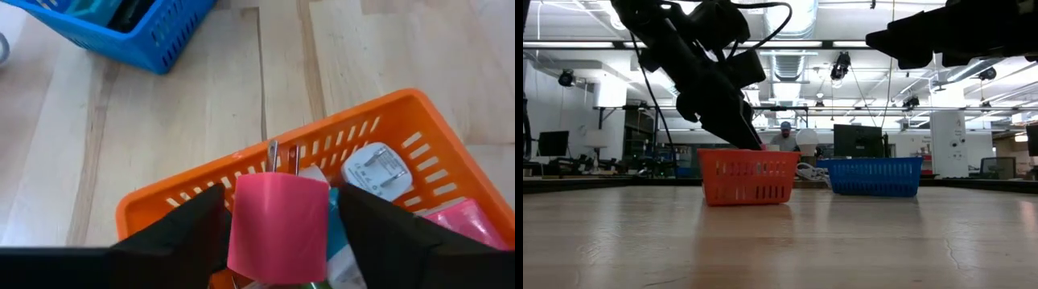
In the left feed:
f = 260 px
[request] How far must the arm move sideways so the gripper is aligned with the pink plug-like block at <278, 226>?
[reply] Best guess: 0.3cm to the left.
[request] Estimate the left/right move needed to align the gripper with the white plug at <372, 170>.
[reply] 4.5cm to the right, roughly.
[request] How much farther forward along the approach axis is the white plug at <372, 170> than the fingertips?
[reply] About 2.0cm.
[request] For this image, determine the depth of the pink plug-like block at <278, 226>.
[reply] That's 9.0cm.
